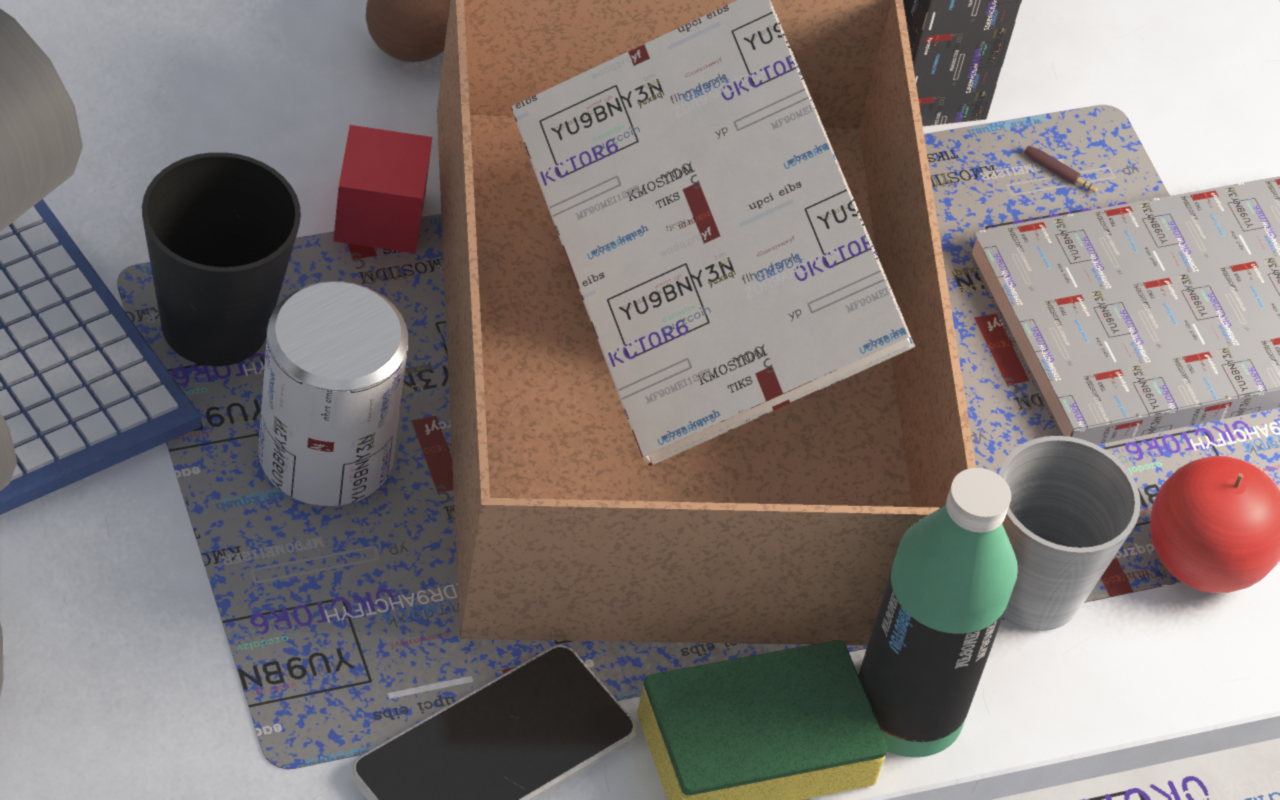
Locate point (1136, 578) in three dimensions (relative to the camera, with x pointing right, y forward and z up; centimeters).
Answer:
(27.5, 199.1, -9.9)

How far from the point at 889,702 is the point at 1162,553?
19.8 cm

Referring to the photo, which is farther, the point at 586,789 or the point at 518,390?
the point at 518,390

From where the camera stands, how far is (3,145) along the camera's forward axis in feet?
4.83

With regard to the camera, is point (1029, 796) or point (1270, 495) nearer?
point (1270, 495)

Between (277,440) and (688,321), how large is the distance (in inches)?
9.00

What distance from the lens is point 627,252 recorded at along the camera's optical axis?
6.340 feet

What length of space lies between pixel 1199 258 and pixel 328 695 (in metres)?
0.60

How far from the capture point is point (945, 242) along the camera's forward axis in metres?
2.13

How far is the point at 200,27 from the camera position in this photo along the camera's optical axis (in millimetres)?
2160

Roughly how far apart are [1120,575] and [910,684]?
0.645 ft

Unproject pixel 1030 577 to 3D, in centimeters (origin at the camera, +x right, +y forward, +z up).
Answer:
(20.8, 191.5, -9.5)

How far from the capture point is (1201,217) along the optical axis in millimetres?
2141

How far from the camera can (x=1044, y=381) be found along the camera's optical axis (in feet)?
6.75

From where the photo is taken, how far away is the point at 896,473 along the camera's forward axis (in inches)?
79.19

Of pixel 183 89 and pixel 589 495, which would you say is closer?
pixel 589 495

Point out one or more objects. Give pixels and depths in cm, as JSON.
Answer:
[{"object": "book", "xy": [709, 229], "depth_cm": 192.3}, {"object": "sponge", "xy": [763, 727], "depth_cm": 185.7}]

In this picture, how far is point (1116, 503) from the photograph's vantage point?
6.338 feet
